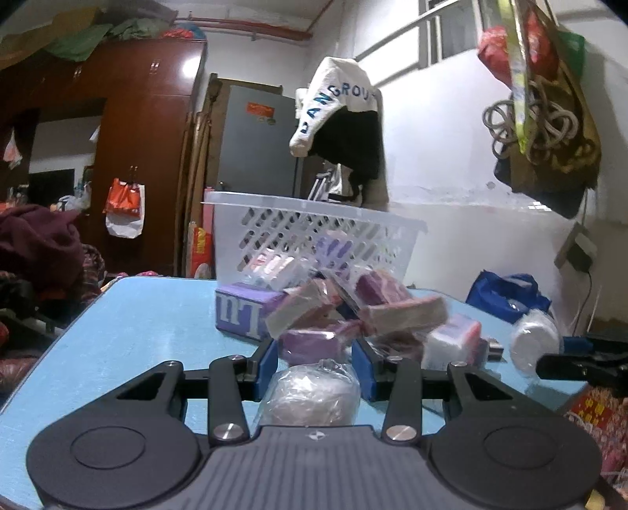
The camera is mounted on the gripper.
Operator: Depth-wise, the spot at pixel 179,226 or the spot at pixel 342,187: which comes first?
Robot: spot at pixel 342,187
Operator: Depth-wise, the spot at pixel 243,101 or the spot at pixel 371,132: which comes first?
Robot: spot at pixel 371,132
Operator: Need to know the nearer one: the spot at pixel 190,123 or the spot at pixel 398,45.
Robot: spot at pixel 398,45
